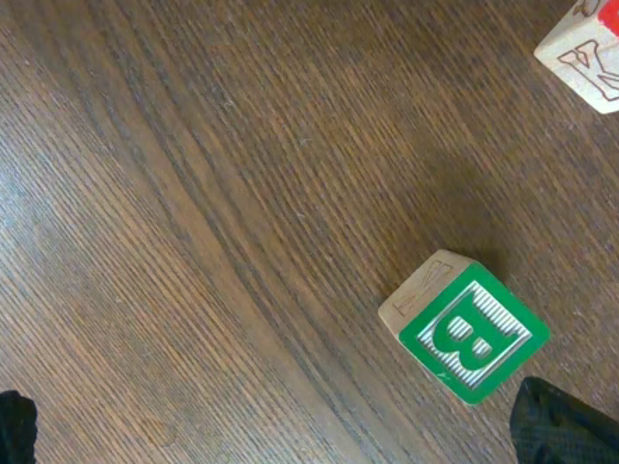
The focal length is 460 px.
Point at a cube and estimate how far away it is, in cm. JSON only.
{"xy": [457, 317], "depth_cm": 15.7}
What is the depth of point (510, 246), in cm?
18.0
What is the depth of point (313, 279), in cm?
18.7
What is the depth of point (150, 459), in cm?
20.2
